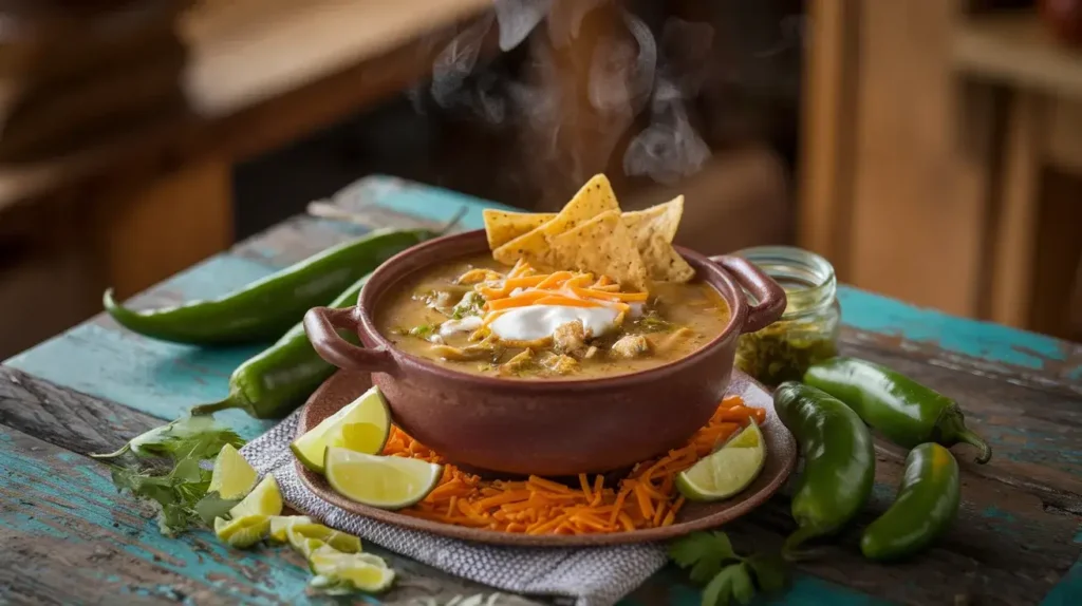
How wide must the gripper open to fit around the green chili pepper at (268, 297)?
2.9 centimetres.
which one closer to camera, the green chili pepper at (268, 297) or the shredded orange cheese pile at (569, 500)?
The shredded orange cheese pile.
Estimate the cilantro sprig at (174, 471)'s real width, not how big it looks in the image.
4.7 centimetres.
